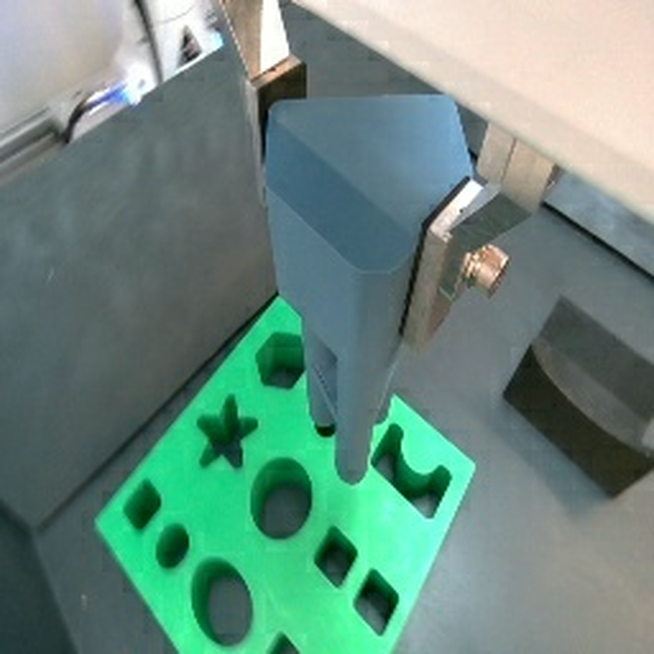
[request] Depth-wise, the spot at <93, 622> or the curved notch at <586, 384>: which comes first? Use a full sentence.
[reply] Of the curved notch at <586, 384> and the spot at <93, 622>, the one nearer the lens is the spot at <93, 622>.
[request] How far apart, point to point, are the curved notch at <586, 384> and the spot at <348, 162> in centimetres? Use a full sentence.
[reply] The curved notch at <586, 384> and the spot at <348, 162> sit about 40.0 cm from each other.
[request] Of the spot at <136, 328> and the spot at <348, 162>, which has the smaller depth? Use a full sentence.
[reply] Between the spot at <136, 328> and the spot at <348, 162>, the one that comes first in depth is the spot at <348, 162>.
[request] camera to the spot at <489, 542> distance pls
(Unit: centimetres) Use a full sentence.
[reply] From the lens, the spot at <489, 542> is about 36.4 cm away.
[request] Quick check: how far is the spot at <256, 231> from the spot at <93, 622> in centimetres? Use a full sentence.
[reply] Taking depth into account, the spot at <256, 231> and the spot at <93, 622> are 32.7 cm apart.
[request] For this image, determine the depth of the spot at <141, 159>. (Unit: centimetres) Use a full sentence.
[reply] The spot at <141, 159> appears at a camera distance of 37.9 cm.
